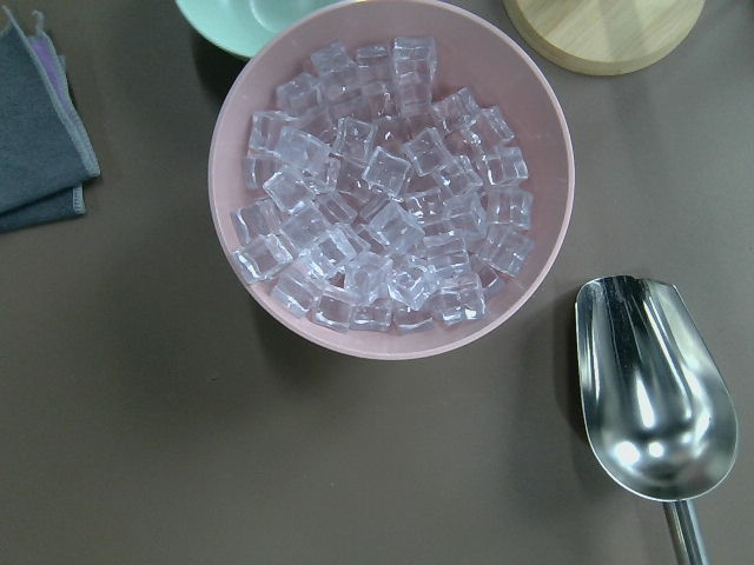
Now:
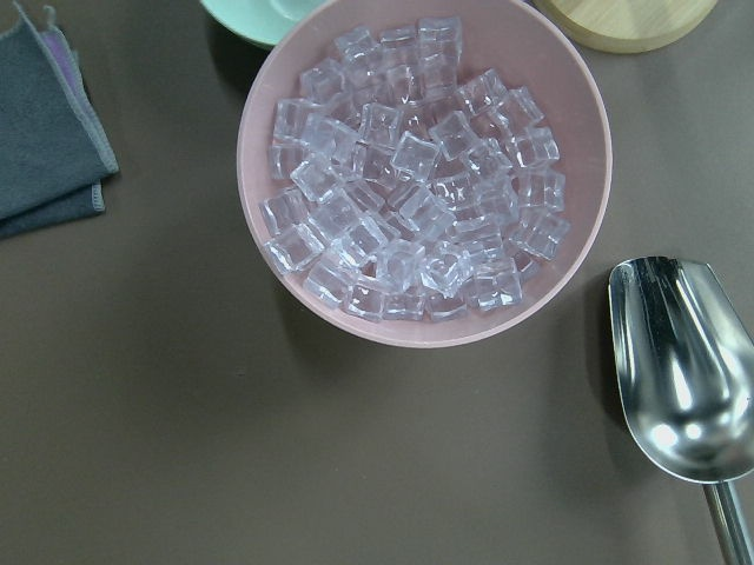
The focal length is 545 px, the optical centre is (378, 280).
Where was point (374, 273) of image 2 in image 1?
[342, 284]
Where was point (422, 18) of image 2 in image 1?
[397, 36]
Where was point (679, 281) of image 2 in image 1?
[645, 301]
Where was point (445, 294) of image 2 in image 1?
[411, 308]
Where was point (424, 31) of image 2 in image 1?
[399, 49]
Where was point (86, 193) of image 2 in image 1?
[67, 195]
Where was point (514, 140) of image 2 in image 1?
[485, 158]
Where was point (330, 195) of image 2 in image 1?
[301, 207]
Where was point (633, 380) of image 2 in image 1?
[597, 397]
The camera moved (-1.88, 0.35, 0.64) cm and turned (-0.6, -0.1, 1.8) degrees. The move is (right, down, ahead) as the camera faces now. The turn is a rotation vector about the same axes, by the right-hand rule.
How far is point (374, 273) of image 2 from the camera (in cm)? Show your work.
Match in image 1: (342, 284)
Lens distortion: small
Without the rotation = (342, 284) rotated by (0.6, 0.1, -1.8) degrees = (343, 279)
Disparity in x = 343 - 374 = -31 px
Pixels from centre = 343 - 378 = -35 px
Depth = (focal length * move right - pixels from centre * move ahead) / disparity = (545 * (-1.88) - (-35) * 0.64) / (-31) = (-1024.6 - (-22.4)) / (-31) = -1002.2 / (-31) = 32.3 cm
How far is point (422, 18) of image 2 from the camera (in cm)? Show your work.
Match in image 1: (397, 36)
Lens distortion: small
Without the rotation = (397, 36) rotated by (0.6, 0.1, -1.8) degrees = (390, 29)
Disparity in x = 390 - 422 = -32 px
Pixels from centre = 390 - 378 = 12 px
Depth = (focal length * move right - pixels from centre * move ahead) / disparity = (545 * (-1.88) - 12 * 0.64) / (-32) = (-1024.6 - 7.68) / (-32) = -1032.28 / (-32) = 32.3 cm
